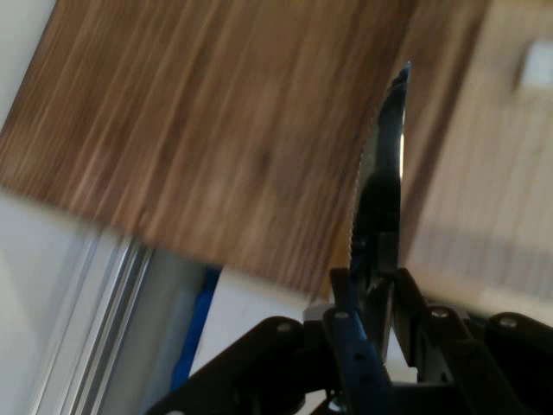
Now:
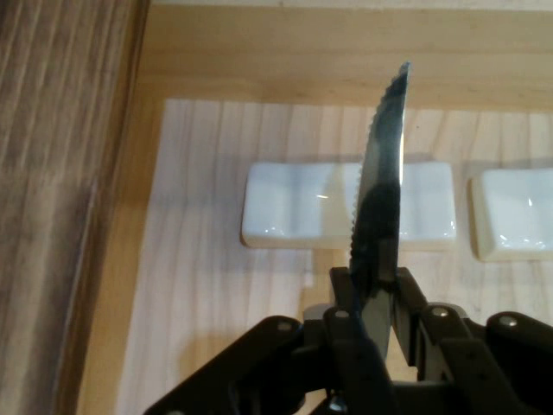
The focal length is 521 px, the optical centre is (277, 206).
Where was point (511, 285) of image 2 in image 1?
out of view
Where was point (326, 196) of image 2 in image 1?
out of view
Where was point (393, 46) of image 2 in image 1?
out of view
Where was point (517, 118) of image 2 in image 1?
out of view
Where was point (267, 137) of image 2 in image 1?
[536, 28]
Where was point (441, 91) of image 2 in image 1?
out of view
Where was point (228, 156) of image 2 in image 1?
[508, 38]
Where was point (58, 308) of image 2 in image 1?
[455, 67]
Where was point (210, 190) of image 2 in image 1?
[493, 56]
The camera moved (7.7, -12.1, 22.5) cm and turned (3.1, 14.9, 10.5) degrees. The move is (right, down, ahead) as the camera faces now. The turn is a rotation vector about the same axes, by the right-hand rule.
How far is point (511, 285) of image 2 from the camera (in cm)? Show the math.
In image 1: out of view, so can't triangulate
Depth ≈ 26.6 cm
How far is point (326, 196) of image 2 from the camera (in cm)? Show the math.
In image 1: out of view, so can't triangulate
Depth ≈ 26.9 cm
